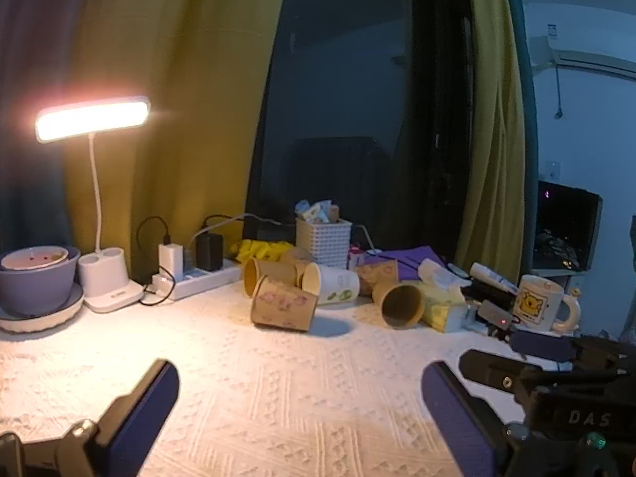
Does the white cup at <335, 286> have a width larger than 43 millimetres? yes
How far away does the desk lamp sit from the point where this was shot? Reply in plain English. It's about 465 millimetres away.
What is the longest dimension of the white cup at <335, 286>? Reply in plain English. 99 millimetres, roughly.
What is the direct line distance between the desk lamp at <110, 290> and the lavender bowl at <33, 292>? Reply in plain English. Around 150 millimetres, point to point.
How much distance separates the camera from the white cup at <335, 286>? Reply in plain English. Looks like 515 millimetres.
